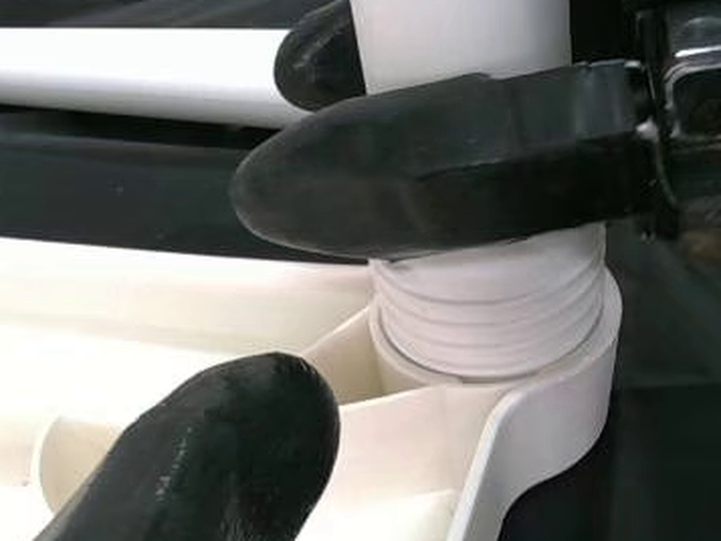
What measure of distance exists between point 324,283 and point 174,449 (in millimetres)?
141

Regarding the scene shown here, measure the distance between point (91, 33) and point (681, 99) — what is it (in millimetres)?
298

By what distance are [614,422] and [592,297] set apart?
0.137 feet

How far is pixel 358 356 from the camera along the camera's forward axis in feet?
0.635

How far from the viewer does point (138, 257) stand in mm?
232

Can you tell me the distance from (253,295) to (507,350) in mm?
79

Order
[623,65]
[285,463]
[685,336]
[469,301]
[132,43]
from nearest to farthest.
[285,463], [623,65], [469,301], [685,336], [132,43]

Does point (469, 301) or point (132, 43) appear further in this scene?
point (132, 43)

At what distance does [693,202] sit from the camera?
0.391ft

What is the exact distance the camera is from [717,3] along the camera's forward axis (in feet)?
0.377

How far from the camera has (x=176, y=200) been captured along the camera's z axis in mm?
297

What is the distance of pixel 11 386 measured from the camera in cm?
22.9

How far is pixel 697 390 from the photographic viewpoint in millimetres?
198

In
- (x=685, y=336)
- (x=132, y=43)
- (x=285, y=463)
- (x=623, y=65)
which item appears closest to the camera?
(x=285, y=463)

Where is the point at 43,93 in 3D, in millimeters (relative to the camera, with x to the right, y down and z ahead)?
(-128, -71, 357)

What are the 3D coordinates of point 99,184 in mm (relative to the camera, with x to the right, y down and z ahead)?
(-93, -30, 313)

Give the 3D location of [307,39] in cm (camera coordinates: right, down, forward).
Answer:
(-1.1, -5.0, 18.5)

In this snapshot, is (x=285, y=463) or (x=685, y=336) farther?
(x=685, y=336)

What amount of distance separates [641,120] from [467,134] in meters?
0.026

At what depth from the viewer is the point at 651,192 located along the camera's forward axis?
125 millimetres

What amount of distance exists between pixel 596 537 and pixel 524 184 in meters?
0.088

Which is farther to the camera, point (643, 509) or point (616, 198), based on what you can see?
point (643, 509)

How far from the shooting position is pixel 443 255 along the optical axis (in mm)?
156
